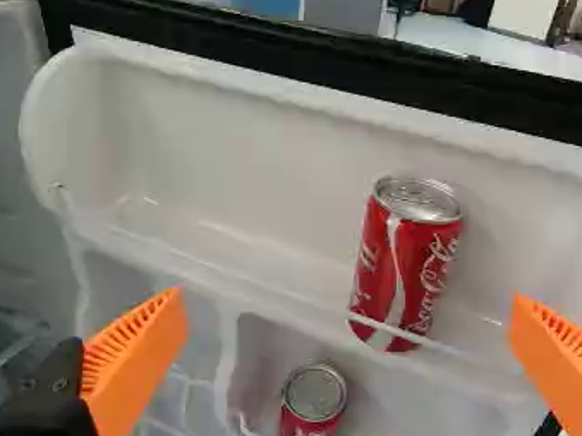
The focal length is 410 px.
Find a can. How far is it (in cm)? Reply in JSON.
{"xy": [414, 213], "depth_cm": 22.0}
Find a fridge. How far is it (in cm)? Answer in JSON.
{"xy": [33, 148], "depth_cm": 27.8}
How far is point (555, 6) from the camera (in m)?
6.724
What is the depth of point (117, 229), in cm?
31.4
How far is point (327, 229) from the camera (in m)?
0.299
